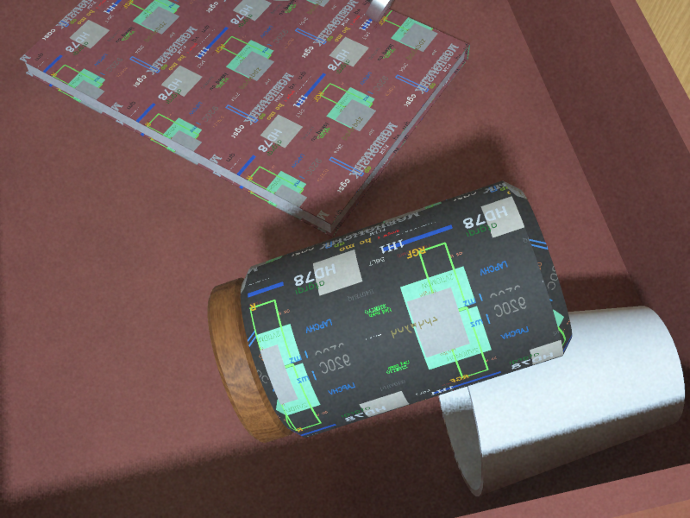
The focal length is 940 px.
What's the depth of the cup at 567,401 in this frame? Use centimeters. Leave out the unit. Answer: 42.8
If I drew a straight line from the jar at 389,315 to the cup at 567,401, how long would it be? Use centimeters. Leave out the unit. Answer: 11.3
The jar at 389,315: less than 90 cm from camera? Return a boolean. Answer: True
